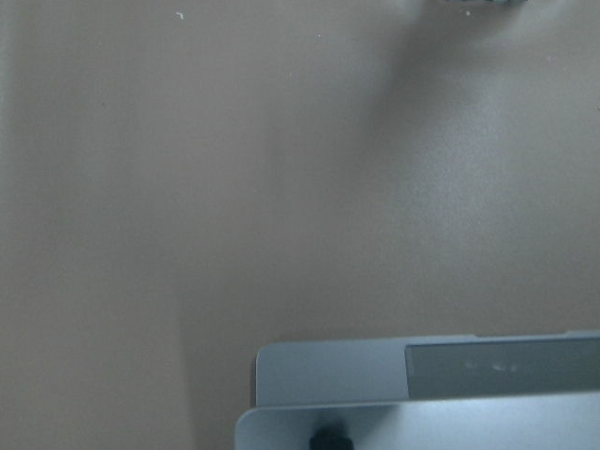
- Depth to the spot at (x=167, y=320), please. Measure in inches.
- That's 10.4 in.
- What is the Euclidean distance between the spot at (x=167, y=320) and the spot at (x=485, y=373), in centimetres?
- About 18.7 cm.
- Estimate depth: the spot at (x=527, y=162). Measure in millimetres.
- The spot at (x=527, y=162) sits about 298 mm away.
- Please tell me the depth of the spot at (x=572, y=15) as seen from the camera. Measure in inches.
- I'd estimate 13.2 in.
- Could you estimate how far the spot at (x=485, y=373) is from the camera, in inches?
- Approximately 9.8 in.
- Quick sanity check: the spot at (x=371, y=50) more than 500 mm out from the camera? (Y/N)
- N
